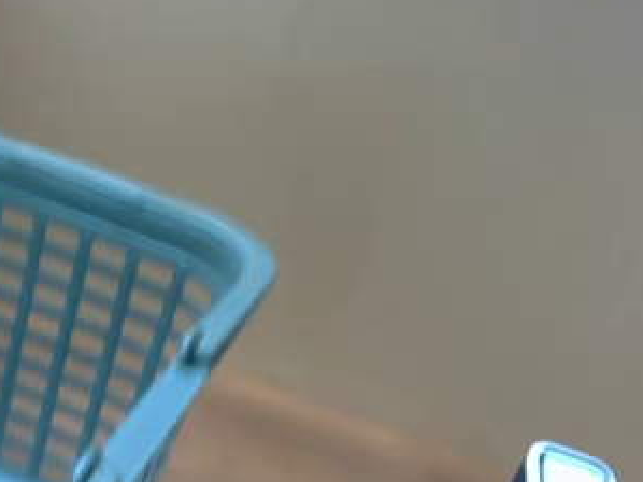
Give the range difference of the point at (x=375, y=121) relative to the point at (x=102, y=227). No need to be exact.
0.26 meters behind.

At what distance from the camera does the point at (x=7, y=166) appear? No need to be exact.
Close to 0.46 meters.

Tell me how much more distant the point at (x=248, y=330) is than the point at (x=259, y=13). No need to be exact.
Approximately 0.11 meters.

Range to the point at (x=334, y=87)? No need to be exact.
Approximately 0.71 meters.

